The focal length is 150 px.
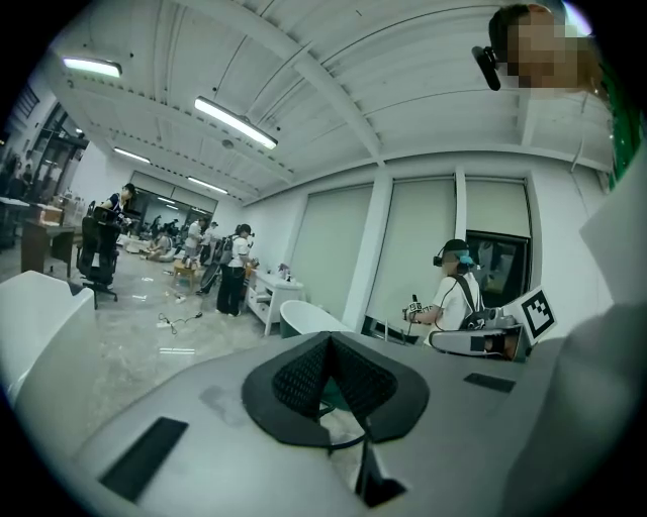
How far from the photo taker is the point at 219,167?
305.6 centimetres

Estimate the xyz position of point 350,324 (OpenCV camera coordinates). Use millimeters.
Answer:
(277, 791, 1716)

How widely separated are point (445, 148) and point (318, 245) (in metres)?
2.23

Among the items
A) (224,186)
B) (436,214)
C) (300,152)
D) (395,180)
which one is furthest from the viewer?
(224,186)

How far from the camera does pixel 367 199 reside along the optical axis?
2.17m

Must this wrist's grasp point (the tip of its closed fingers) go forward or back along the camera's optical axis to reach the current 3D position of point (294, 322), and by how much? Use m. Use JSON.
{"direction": "forward", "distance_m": 1.530}

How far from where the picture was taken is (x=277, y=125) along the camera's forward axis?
1683 mm

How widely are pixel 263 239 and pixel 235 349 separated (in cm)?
272.2

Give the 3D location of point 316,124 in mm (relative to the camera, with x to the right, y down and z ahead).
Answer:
(-130, -1737, 1603)

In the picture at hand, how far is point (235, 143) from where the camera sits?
201.1 centimetres

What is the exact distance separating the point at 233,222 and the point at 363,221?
453.2 centimetres

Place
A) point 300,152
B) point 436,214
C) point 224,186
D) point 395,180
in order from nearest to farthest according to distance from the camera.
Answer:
point 436,214 < point 395,180 < point 300,152 < point 224,186

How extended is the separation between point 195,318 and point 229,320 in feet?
1.68

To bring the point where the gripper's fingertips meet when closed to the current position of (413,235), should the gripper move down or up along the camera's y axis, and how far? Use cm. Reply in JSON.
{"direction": "up", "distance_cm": 31.6}

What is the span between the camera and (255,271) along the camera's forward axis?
2.56m

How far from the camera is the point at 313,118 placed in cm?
150.8

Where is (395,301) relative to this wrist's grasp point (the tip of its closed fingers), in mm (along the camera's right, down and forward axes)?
(778, 442, 1514)

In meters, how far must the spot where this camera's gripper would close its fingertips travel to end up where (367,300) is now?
1.79

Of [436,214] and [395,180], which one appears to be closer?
[436,214]

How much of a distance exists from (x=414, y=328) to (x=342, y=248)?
142.8cm

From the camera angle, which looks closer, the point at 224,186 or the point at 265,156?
the point at 265,156

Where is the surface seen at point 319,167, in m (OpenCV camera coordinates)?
(-0.127, -1.661, 2.531)

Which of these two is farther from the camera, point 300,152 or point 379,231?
point 300,152

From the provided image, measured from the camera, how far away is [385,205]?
1.81 metres

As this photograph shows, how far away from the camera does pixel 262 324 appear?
7.459 ft

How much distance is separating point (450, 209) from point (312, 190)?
236.7 centimetres

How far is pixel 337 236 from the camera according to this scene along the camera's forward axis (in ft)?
7.83
